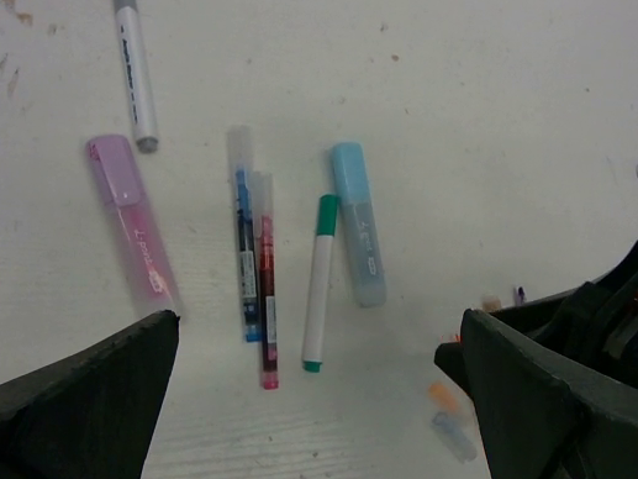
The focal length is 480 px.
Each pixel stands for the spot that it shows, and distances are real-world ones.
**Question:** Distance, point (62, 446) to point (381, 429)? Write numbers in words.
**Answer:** eleven inches

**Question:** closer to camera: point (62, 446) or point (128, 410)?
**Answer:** point (62, 446)

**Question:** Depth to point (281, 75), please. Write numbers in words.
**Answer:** fourteen inches

